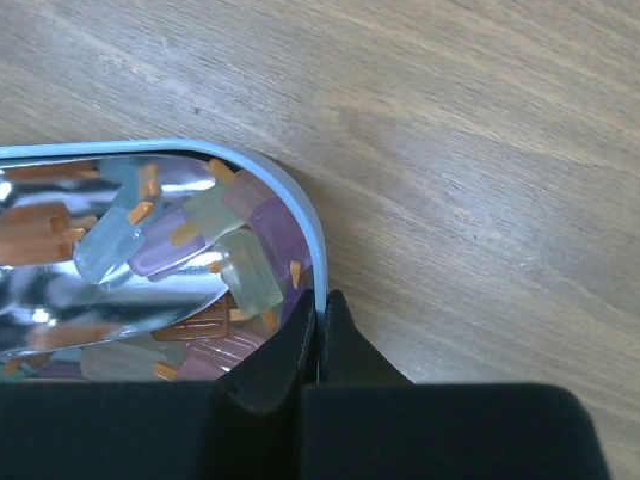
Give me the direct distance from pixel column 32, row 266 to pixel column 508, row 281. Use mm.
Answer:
approximately 160 mm
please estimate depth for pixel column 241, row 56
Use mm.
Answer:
approximately 160 mm
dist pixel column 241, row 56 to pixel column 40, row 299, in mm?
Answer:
approximately 103 mm
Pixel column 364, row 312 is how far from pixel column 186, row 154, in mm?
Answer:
approximately 82 mm
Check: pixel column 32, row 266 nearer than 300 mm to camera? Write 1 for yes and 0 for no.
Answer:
1
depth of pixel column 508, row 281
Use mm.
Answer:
approximately 167 mm
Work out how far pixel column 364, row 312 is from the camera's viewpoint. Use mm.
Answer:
approximately 172 mm
